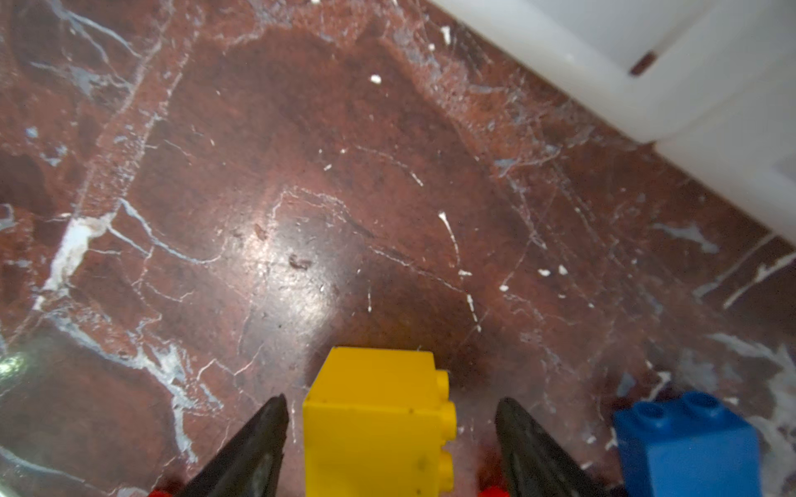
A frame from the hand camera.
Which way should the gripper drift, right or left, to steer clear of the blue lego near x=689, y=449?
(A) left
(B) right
A
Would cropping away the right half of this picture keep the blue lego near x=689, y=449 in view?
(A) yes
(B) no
B
